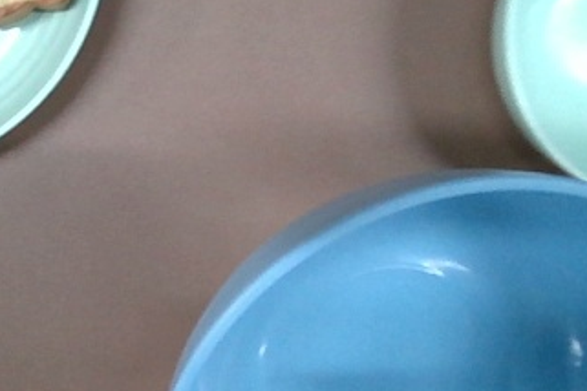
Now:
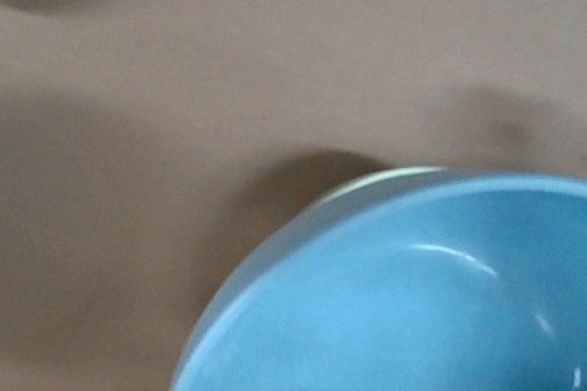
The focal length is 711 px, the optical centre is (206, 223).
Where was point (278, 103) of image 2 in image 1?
out of view
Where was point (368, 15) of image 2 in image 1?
out of view
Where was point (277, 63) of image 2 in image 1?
out of view
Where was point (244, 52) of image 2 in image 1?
out of view
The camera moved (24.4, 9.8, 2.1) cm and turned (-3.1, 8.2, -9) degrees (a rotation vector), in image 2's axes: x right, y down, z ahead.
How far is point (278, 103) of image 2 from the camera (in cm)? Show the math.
Same point in image 1: out of view, so can't triangulate
Estimated depth ~ 36.0 cm
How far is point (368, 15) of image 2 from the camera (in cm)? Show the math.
Same point in image 1: out of view, so can't triangulate
Estimated depth ~ 35.6 cm
